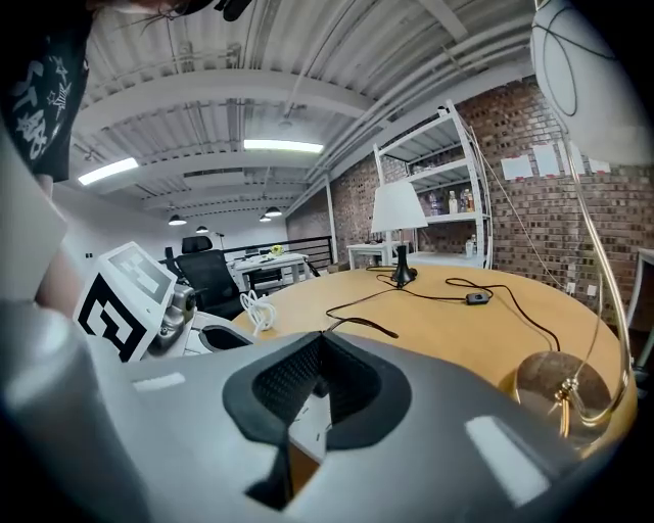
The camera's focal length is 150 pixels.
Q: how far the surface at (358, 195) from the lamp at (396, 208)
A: Around 2.40 m
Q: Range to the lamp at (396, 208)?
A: Around 0.46 m
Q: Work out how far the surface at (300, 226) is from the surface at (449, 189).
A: Around 4.34 m
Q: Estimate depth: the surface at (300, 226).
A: Around 5.05 m
